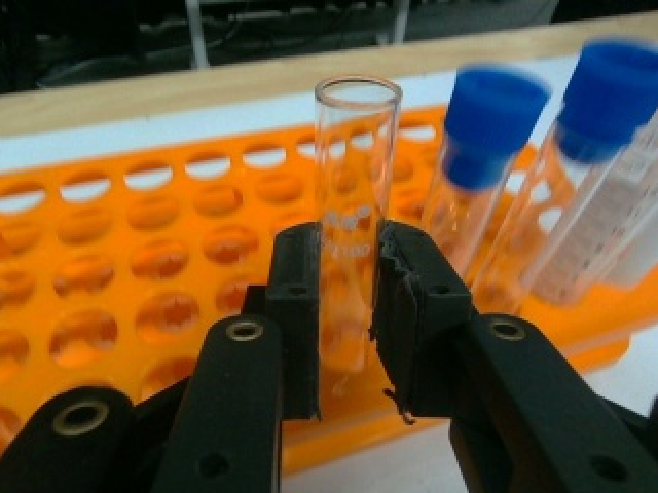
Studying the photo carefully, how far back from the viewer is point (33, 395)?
0.106 m

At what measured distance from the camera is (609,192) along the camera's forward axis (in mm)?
109

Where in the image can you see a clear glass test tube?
[356, 175]

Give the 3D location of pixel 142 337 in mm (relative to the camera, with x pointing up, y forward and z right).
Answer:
(-25, 120, -51)

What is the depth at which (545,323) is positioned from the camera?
130 mm

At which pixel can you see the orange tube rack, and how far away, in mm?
(77, 298), 128 mm

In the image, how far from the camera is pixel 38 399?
106 mm

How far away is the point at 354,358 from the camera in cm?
9.7

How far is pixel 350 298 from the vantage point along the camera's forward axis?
8.9 centimetres

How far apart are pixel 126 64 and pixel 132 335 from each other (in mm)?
1797

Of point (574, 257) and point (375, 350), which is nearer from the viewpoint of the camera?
point (375, 350)

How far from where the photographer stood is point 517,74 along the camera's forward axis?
3.21 inches

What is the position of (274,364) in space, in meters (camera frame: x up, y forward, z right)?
(-0.017, 0.063, -0.008)

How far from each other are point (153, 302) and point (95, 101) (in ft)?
0.833

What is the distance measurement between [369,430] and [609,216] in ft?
0.285

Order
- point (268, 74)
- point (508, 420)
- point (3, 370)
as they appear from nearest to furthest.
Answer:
1. point (508, 420)
2. point (3, 370)
3. point (268, 74)

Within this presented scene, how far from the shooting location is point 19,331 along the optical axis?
117 millimetres

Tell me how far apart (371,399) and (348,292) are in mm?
27

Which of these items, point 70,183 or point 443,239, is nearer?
point 443,239
